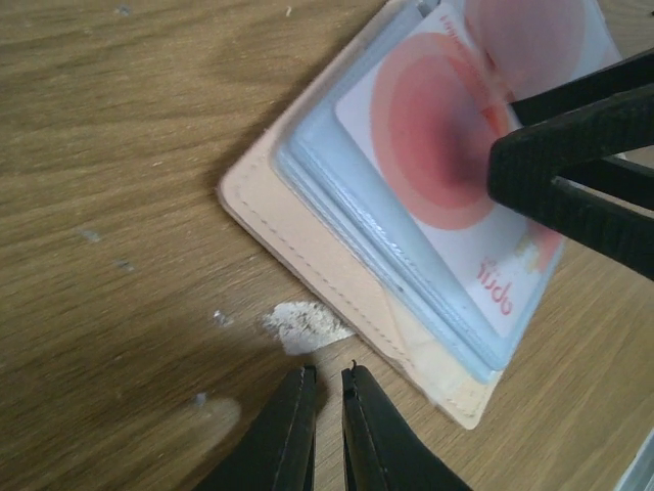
Imagine wiping the image blank with a sideways stroke beginning at the right border. Does the red-marked card @ column 427, row 113 vanish ahead of the centre point?
Answer: yes
Would the horizontal pixel coordinate of the centre be smaller than that of the red-marked card @ column 427, row 113?
Answer: yes
